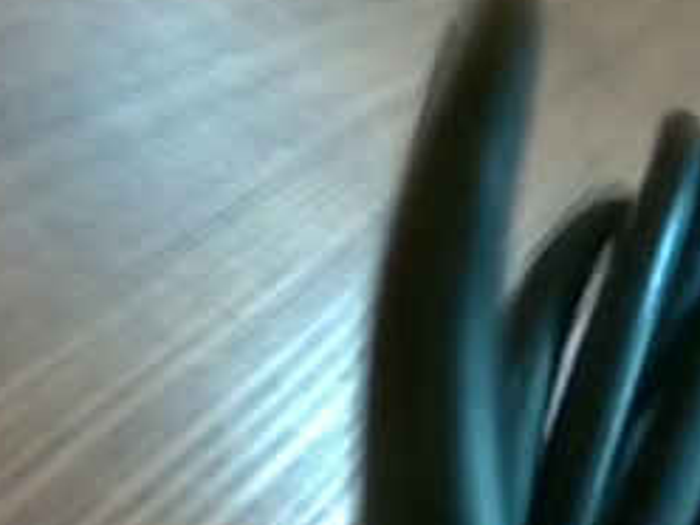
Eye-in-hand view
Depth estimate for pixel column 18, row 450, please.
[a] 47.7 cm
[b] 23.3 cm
[b]
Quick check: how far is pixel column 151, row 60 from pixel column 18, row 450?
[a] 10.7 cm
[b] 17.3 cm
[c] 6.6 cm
[a]
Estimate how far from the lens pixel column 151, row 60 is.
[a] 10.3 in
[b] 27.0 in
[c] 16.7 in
[a]
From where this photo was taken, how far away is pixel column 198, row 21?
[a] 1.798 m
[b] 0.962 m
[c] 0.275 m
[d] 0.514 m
[c]
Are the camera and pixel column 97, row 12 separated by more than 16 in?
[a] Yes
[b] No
[b]
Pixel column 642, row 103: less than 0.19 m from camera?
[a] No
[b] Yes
[a]
